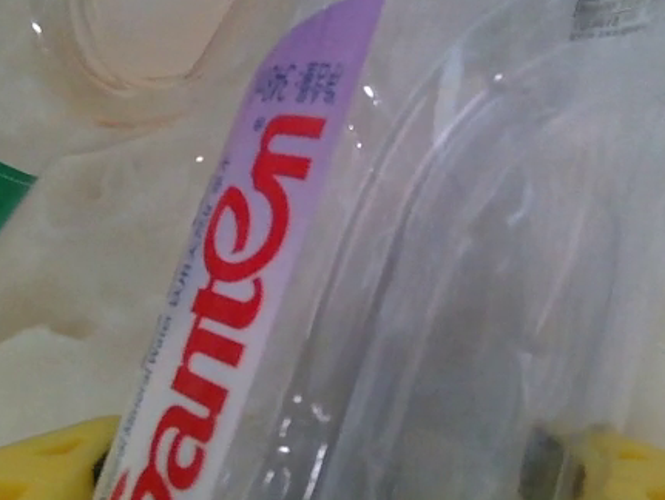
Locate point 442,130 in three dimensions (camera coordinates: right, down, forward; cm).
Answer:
(1.9, -2.1, 10.7)

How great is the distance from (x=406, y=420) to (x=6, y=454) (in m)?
0.056

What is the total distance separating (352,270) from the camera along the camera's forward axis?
10.2 centimetres

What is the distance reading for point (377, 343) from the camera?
0.323ft

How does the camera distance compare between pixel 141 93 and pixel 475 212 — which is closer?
pixel 475 212

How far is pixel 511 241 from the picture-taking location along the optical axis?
10.1cm

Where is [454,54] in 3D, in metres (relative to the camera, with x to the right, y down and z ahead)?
(0.022, -0.036, 0.110)

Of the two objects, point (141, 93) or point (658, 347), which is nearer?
point (658, 347)

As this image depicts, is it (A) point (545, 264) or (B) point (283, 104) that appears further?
(A) point (545, 264)

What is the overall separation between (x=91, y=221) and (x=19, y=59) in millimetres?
44

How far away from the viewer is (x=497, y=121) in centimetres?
10.6

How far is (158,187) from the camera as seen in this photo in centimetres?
11.9

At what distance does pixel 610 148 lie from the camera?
0.102 meters

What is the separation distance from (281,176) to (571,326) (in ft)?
0.197

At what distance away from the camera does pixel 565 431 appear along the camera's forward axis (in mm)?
93

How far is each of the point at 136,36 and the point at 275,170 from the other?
0.274 feet

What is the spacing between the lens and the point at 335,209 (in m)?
0.103

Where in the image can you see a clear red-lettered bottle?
(357, 239)
